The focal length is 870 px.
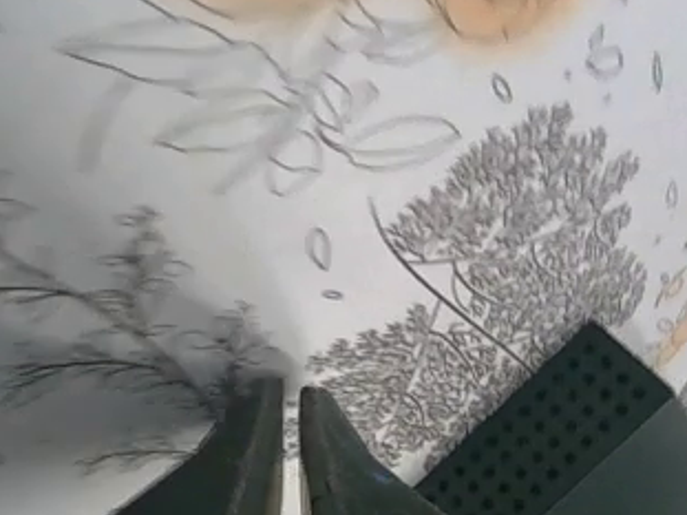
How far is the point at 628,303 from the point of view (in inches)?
7.96

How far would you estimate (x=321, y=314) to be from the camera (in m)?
0.144

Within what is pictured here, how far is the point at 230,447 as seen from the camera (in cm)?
10.7

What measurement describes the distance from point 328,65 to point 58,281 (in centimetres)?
4.5

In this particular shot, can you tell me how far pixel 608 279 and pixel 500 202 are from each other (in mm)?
51

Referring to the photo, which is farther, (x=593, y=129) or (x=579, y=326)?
(x=579, y=326)

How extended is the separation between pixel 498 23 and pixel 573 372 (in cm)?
9.5

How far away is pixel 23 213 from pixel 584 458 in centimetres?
13.6

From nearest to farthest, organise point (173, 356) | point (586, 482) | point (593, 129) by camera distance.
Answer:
1. point (173, 356)
2. point (593, 129)
3. point (586, 482)

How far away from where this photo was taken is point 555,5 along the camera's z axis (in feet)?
0.429

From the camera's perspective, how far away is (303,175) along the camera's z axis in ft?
0.404

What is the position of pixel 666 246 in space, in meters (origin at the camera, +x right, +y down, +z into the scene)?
(0.071, -0.002, 0.195)

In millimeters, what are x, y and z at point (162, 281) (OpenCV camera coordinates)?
(-25, 3, 120)

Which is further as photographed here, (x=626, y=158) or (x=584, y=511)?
(x=584, y=511)

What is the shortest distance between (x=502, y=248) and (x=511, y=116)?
29 millimetres

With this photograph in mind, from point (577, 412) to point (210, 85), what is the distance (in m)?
0.123

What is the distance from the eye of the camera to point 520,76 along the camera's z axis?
0.136 meters

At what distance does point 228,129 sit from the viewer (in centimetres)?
11.1

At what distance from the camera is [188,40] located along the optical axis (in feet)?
0.330

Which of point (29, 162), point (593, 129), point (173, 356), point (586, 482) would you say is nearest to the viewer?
point (29, 162)

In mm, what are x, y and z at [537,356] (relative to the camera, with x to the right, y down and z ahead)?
(43, 22, 194)

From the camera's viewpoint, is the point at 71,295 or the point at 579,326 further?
the point at 579,326

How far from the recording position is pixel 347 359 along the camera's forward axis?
155 millimetres
